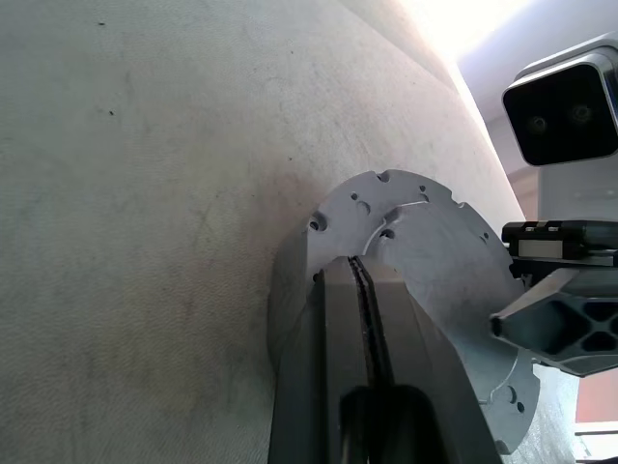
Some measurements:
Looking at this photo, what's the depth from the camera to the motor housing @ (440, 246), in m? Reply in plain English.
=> The distance from the camera to the motor housing @ (440, 246) is 0.133 m.
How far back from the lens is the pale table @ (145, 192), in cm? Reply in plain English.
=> Measured from the camera, the pale table @ (145, 192) is 11.6 cm away.
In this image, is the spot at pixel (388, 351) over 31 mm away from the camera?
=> yep
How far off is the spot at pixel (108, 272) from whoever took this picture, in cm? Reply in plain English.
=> Along the camera's viewing axis, the spot at pixel (108, 272) is 9.8 cm out.
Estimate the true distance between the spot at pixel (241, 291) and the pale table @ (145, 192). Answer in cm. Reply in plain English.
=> The real-world distance between the spot at pixel (241, 291) and the pale table @ (145, 192) is approximately 4.4 cm.
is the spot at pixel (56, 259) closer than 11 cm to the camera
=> yep
